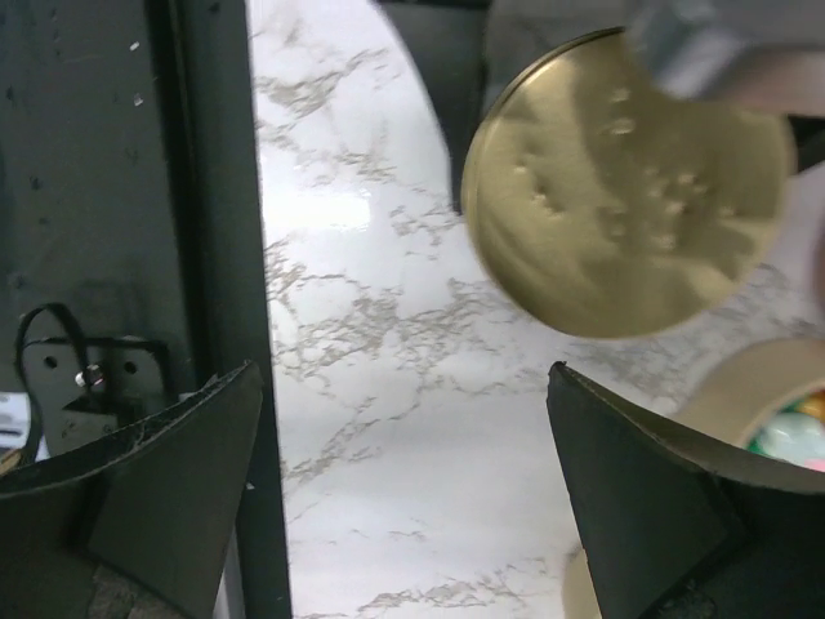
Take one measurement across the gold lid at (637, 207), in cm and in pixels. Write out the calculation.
Actual size ≈ 8.3 cm
Edge pixels: (482, 124), (750, 268)
Size in pixels = √((750 − 482)² + (268 − 124)²) = 304 px
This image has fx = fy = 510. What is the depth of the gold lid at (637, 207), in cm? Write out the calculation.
Depth = focal length × actual size / size in pixels = 510 × 8.3 / 304 = 13.9 cm
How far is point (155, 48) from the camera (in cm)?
19.7
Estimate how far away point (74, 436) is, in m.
0.253
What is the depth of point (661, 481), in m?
0.083
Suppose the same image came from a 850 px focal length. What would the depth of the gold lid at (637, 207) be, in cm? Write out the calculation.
Depth = focal length × actual size / size in pixels = 850 × 8.3 / 304 = 23.2 cm
